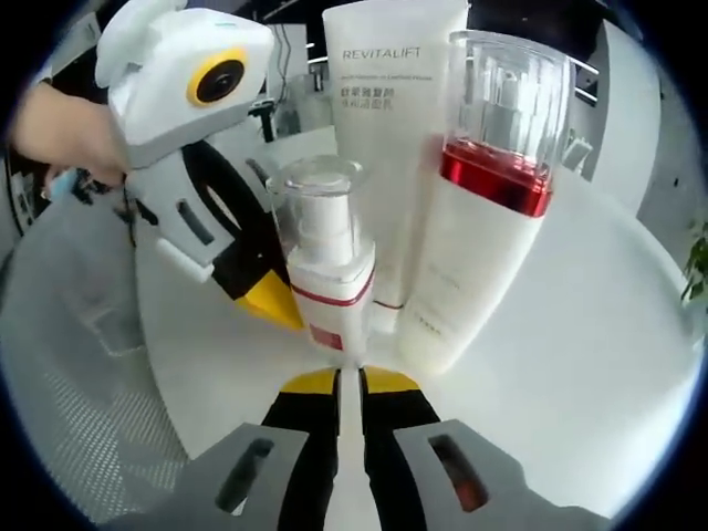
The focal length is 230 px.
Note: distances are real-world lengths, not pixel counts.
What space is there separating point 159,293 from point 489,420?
0.313m

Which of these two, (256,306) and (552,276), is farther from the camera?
(552,276)

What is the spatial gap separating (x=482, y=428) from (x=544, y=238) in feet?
0.865

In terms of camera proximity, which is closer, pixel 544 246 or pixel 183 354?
pixel 183 354

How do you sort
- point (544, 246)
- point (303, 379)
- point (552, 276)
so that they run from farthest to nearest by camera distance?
point (544, 246) → point (552, 276) → point (303, 379)

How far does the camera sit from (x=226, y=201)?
0.372 feet

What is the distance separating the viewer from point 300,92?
306.1 cm

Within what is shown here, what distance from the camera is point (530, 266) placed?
19.9 centimetres

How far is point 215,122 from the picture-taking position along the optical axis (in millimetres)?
87

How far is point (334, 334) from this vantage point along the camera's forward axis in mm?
101

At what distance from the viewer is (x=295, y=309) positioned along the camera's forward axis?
11.9 centimetres

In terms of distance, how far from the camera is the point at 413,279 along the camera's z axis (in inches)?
4.43

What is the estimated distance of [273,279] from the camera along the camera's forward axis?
4.41 inches

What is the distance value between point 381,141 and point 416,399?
0.321 ft

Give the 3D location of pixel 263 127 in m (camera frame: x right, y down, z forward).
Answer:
(-0.313, -0.503, 0.701)

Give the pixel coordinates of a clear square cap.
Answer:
(322, 208)

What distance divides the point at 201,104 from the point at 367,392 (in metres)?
0.139

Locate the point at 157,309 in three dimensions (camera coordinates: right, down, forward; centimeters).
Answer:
(-19.5, 4.3, 17.6)
